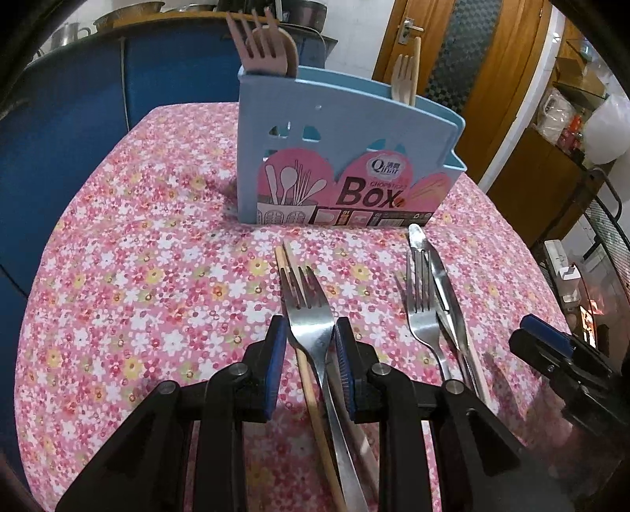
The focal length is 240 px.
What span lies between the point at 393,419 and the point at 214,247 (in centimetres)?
14.3

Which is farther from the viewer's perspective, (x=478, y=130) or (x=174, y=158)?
(x=478, y=130)

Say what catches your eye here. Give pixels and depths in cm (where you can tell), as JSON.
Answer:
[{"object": "wooden chopstick", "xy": [311, 394], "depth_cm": 10.9}, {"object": "knife", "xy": [437, 276], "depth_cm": 17.1}, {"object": "light blue utensil box", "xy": [347, 158], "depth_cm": 14.3}, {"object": "wire rack", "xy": [606, 236]}, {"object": "metal fork", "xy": [305, 299], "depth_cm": 13.7}]

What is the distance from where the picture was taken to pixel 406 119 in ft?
0.400

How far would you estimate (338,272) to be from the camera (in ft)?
0.528

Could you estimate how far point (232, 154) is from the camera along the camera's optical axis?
0.232 metres

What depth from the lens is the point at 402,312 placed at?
5.97 inches

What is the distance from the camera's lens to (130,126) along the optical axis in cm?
33.5

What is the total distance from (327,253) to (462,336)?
0.377 feet

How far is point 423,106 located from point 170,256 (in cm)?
24.1

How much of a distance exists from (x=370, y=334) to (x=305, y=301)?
1.70 inches

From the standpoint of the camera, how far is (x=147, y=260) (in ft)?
0.447

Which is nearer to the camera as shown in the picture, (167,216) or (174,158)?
(167,216)

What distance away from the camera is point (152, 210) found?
16.5 centimetres

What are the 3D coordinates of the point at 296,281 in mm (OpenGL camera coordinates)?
(-10, -11, -146)

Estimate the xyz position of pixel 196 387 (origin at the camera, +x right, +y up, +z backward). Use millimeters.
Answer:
(-41, -43, -70)

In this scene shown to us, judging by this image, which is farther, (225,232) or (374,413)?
(225,232)

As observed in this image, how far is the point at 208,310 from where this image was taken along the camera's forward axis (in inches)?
4.96
